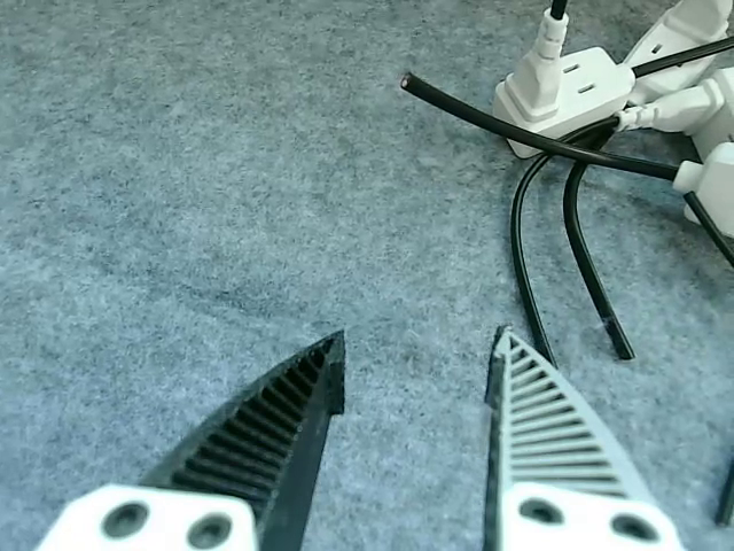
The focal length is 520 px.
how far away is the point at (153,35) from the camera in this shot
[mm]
267 mm.
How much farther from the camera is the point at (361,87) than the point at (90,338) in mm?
63 mm.
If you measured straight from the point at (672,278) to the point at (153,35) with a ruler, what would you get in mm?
268 mm.
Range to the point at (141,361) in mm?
185 mm.
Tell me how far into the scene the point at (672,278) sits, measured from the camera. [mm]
200 mm.
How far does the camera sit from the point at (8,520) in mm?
160 mm.
